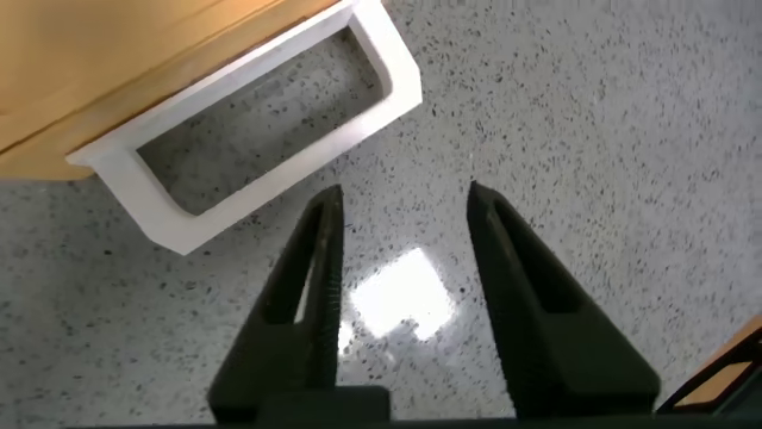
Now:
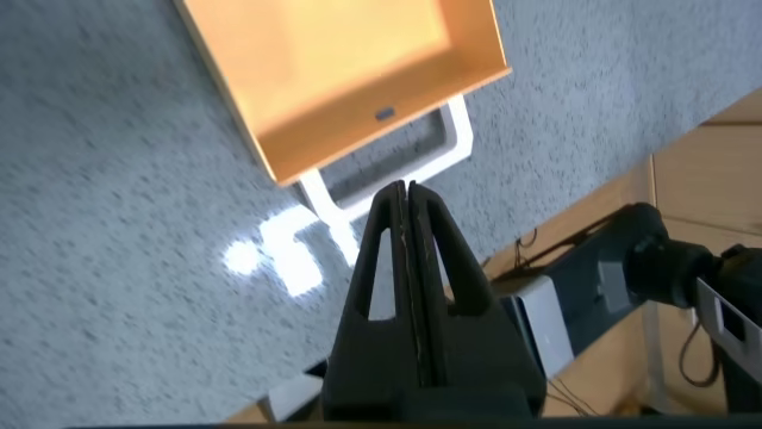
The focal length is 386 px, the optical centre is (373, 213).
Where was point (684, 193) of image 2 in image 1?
out of view
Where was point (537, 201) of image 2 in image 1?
[684, 344]
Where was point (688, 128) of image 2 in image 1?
out of view
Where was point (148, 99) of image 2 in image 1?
[150, 378]
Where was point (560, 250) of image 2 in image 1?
[728, 374]
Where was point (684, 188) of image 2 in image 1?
out of view
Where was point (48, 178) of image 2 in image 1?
out of view
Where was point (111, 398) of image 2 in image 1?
out of view
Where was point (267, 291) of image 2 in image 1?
out of view
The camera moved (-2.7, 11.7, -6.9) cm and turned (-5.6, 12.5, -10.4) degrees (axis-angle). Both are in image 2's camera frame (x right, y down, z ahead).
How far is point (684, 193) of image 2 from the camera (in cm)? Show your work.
Same point in image 1: out of view, so can't triangulate
Estimated depth ≈ 162.2 cm
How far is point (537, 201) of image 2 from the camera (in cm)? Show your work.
Same point in image 1: (684, 344)
Lens distortion: small
Corrected for the turn = (684, 344) rotated by (5.6, -12.5, 10.4) degrees = (538, 328)
Disparity in y = 328 − 201 = 127 px
Pixels from centre = 328 − 213 = 115 px
Depth = (focal length × move down − pixels from centre × move ahead) ÷ disparity = (386 × 11.7 − 115 × (-6.9)) ÷ 127 = (4516.2 − (-793.5)) ÷ 127 = 5309.7 ÷ 127 = 41.8 cm
